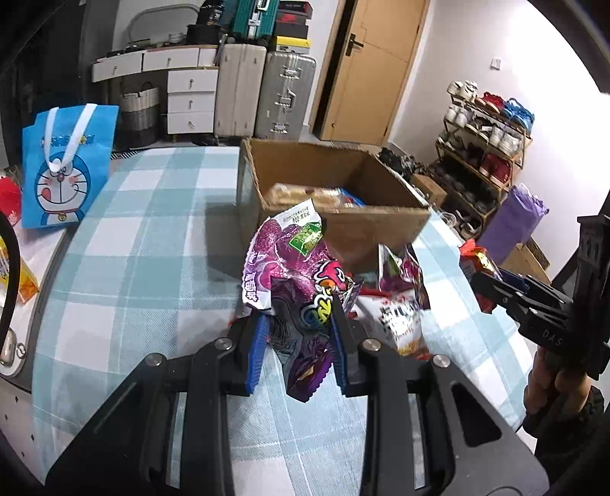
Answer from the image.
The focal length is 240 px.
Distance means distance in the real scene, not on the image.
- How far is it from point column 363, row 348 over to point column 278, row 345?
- 65 millimetres
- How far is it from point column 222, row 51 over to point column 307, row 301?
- 2198 millimetres
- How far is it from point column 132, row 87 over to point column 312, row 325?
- 2679 millimetres
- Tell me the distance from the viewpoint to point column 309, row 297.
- 107 millimetres
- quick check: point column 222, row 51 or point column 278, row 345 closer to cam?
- Point column 278, row 345
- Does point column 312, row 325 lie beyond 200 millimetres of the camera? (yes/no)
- No
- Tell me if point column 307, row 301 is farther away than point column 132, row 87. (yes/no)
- No
